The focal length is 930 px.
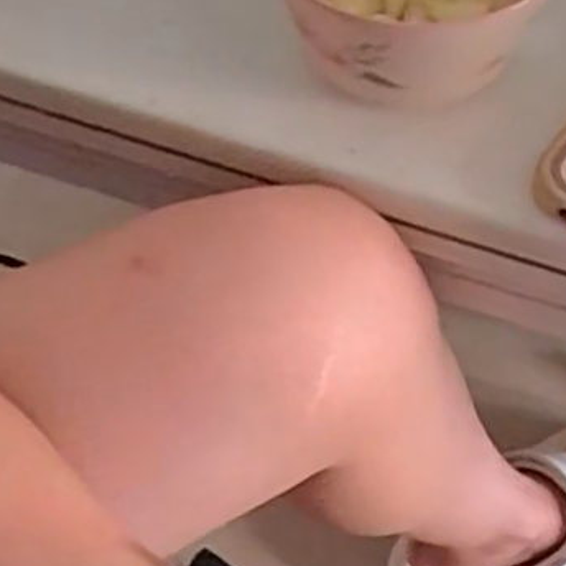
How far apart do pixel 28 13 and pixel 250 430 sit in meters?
0.333

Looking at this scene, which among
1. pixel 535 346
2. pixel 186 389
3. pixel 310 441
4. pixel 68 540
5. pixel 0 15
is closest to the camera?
pixel 68 540

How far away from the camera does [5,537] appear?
0.891 feet

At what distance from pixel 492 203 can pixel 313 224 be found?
2.63 inches

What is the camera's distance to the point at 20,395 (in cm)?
30.7

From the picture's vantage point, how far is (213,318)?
30.3 cm

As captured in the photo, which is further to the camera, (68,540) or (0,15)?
(0,15)

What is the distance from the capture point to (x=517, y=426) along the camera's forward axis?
2.609ft

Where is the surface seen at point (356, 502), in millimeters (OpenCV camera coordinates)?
(34, 101, 430)

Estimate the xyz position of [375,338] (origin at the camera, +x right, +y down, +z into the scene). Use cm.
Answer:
(3.3, 1.9, 32.6)

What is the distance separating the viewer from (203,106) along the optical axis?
1.192 ft

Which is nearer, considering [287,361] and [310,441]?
[287,361]

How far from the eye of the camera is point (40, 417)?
1.007 feet

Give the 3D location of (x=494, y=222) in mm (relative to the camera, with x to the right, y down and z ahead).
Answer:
(77, -22, 332)

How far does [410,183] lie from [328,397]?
0.083 m

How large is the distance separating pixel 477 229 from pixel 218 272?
3.88 inches

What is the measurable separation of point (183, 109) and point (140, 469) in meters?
0.138

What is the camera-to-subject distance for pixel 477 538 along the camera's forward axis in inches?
23.34

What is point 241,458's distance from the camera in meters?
0.334

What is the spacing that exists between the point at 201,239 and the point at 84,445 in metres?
0.076

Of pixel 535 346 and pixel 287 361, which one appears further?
pixel 535 346

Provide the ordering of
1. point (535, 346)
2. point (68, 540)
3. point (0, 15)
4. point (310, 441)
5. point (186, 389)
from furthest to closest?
1. point (535, 346)
2. point (0, 15)
3. point (310, 441)
4. point (186, 389)
5. point (68, 540)

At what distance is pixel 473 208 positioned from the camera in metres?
0.333
